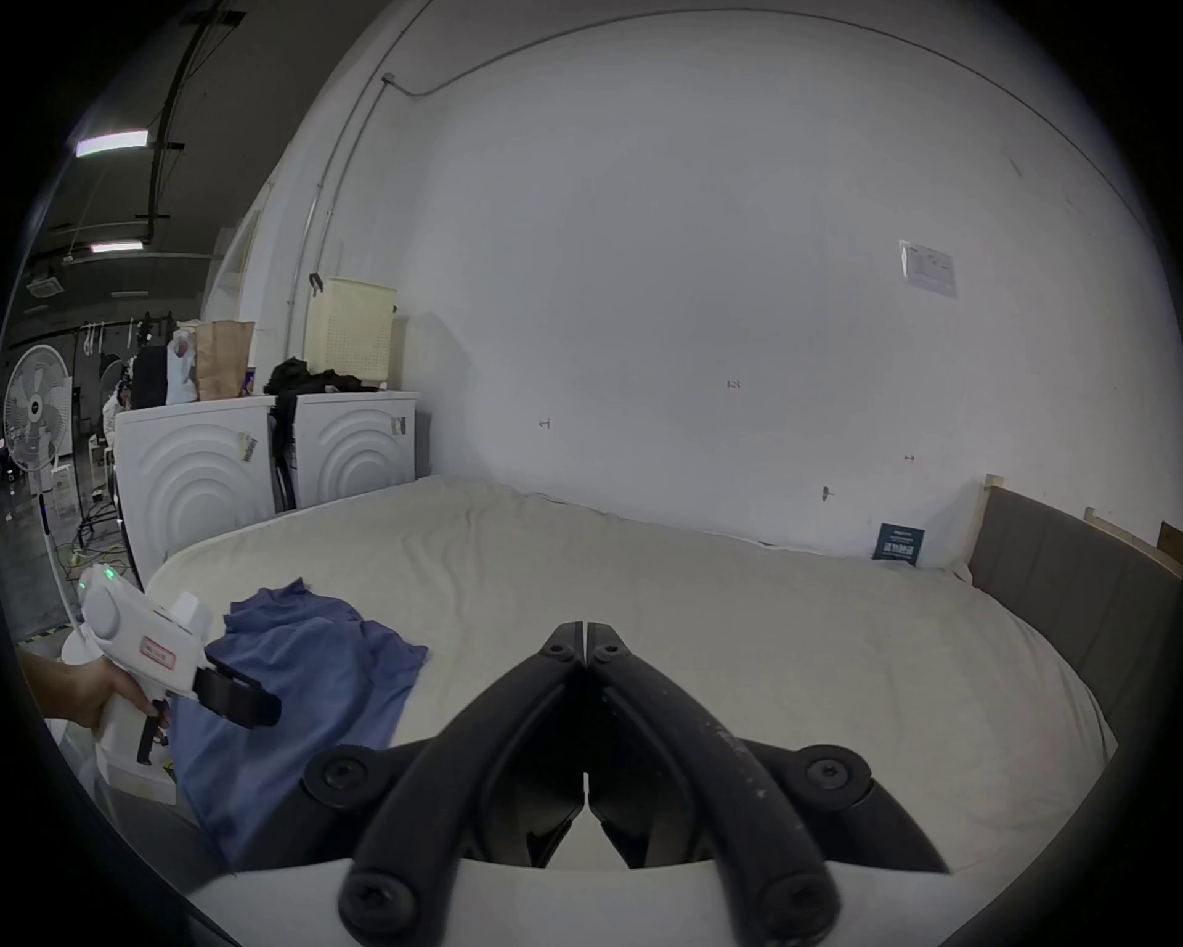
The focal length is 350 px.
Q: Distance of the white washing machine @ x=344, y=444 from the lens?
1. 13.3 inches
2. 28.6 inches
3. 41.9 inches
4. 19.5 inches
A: 3. 41.9 inches
